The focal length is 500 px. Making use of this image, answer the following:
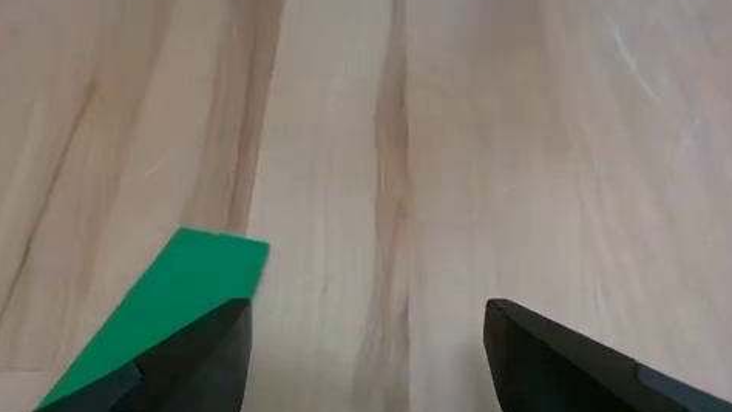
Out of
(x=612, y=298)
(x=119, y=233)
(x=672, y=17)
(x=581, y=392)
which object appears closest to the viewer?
(x=581, y=392)

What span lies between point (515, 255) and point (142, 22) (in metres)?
0.167

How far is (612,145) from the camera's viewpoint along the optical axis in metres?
0.150

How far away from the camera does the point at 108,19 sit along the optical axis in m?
0.201

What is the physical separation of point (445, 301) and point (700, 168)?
7.9cm

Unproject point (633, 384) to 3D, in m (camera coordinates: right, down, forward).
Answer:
(0.036, 0.024, 0.070)

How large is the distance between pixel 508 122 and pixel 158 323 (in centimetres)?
11.5

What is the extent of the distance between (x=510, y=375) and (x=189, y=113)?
13.2 centimetres

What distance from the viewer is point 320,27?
0.186 m

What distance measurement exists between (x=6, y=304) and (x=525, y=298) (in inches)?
5.77

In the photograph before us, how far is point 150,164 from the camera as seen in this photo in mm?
161

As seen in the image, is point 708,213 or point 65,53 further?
point 65,53

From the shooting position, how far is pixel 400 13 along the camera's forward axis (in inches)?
7.33

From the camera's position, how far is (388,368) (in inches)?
4.81

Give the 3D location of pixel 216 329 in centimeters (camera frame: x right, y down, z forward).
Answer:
(-2.6, 2.2, 8.5)

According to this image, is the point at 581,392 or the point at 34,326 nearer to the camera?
the point at 581,392

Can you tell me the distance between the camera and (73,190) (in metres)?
0.158

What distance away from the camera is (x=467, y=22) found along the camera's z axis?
181 mm

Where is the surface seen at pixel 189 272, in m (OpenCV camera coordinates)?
(-0.049, 0.018, 0.134)

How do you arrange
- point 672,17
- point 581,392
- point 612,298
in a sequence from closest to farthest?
point 581,392 → point 612,298 → point 672,17

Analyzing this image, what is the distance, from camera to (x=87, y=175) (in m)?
0.160

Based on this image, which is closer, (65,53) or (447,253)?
(447,253)

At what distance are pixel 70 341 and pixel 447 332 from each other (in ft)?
0.337
